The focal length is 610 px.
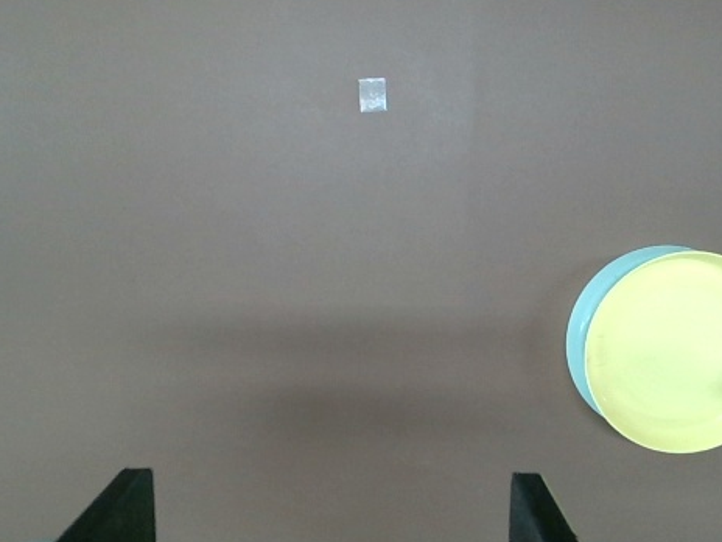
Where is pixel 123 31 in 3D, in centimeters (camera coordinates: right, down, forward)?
(-21.3, -21.4, 53.6)

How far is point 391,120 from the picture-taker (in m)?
0.543

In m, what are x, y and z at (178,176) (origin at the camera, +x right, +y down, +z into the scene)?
(-0.168, -0.087, 0.555)

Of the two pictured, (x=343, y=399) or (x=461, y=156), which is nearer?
(x=461, y=156)

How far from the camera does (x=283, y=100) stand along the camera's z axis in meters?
0.542

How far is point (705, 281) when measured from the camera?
0.532 m

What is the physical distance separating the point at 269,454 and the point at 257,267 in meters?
0.183

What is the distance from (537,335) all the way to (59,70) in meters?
0.503

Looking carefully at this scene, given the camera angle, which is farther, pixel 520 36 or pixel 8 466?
pixel 8 466

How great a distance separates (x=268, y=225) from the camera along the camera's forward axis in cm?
56.0

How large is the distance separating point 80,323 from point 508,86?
0.456 metres

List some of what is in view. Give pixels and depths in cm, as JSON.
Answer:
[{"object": "yellow plate", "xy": [686, 369], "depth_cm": 54.7}, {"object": "table", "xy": [330, 539], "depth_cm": 60.2}]

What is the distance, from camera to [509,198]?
552 mm

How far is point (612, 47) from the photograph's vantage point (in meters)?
0.530

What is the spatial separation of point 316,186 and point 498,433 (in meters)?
0.295

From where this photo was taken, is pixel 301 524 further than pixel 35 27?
Yes

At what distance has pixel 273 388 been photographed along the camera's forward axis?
58.3 centimetres

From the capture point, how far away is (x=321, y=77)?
53.9 centimetres
